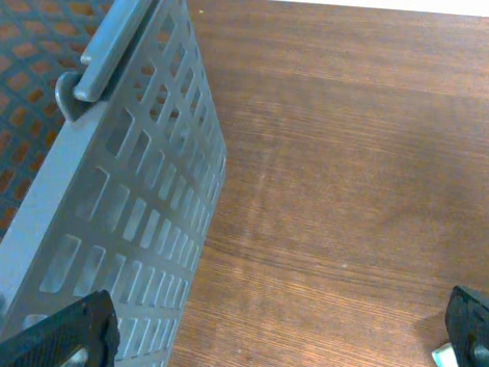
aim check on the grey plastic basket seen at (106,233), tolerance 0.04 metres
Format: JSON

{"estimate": false}

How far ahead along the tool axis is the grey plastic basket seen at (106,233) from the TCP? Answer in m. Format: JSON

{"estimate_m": 0.087}

